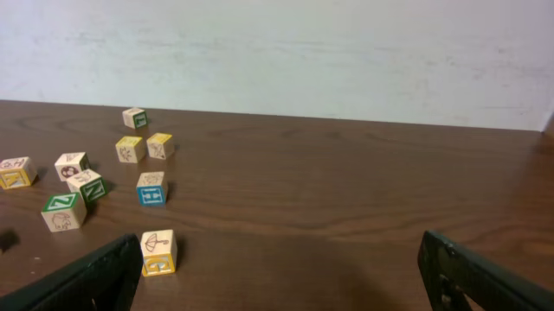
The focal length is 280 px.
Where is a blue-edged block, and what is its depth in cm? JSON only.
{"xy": [151, 188], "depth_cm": 34.4}
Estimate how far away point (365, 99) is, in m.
0.60
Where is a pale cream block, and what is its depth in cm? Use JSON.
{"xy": [158, 252], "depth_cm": 25.9}
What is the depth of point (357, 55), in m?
0.56
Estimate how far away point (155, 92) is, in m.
0.60
